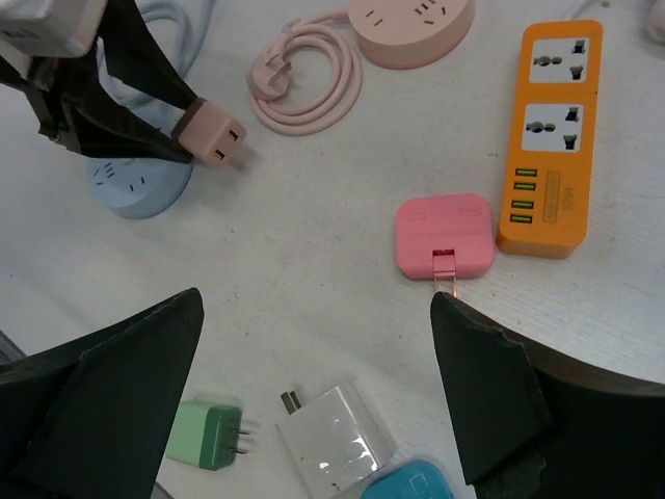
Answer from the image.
Without touching the camera, which way should the green plug be moved sideways so that it's centred horizontally in the frame?
=> right
one word, left or right: which side of the white adapter at (x=338, y=446) is the green plug on in the picture?
=> left
Across the image, toward the round blue socket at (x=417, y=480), which way does the green plug need to go? Left or right?
=> right
is the pink adapter at (x=444, y=239) down or up from the white adapter at (x=338, y=446) in the frame
=> up
Given that the pink adapter at (x=444, y=239) won't move, must the green plug go left or right to reach it?
=> right
On the screen, to get to the green plug, which vertical direction does the pink adapter at (x=444, y=239) need to take?
=> down
Quick one: the pink adapter at (x=444, y=239) narrower than 3 inches? Return a boolean.
=> true
In the image, should the round blue socket move up or down to reach the pink adapter at (x=444, y=239)?
=> up
